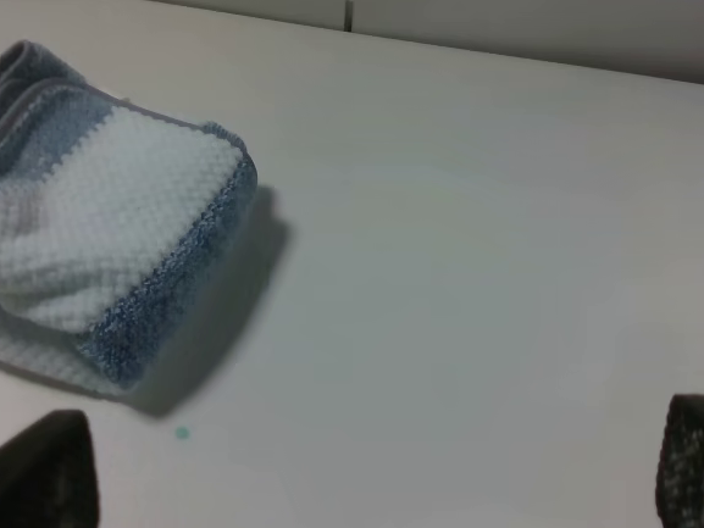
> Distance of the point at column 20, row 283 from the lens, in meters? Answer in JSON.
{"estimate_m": 0.375}
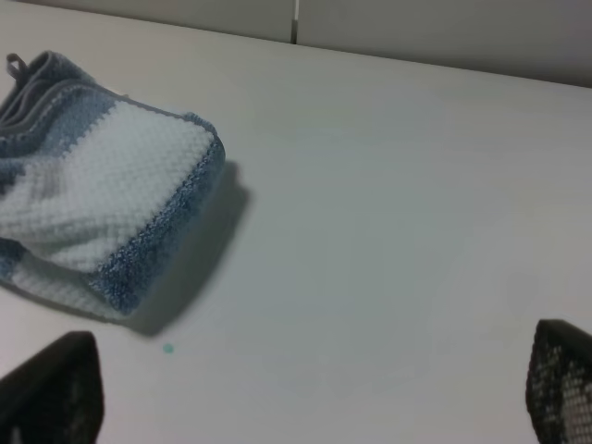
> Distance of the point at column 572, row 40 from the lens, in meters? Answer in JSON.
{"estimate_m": 0.627}
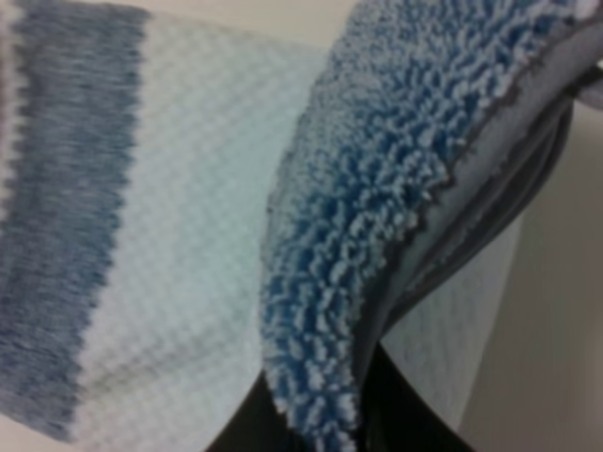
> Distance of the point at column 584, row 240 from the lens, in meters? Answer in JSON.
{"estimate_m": 0.231}
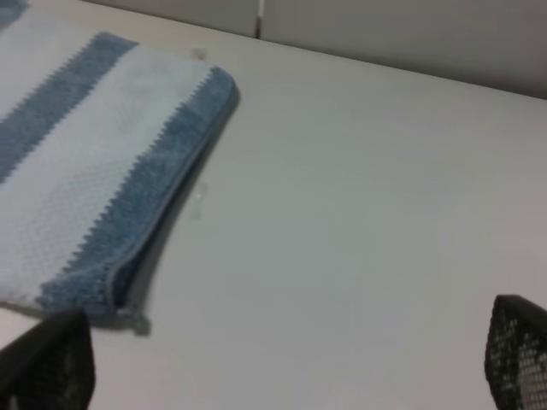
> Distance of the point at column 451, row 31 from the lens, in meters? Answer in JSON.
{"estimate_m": 0.636}
